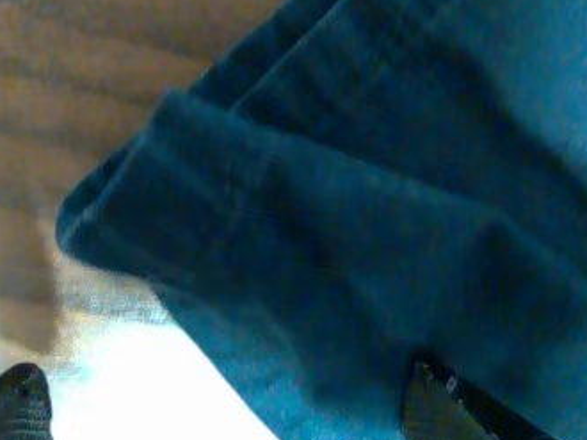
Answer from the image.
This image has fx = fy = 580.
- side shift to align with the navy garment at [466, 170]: 4.2 cm right
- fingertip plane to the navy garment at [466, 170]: 2.0 cm
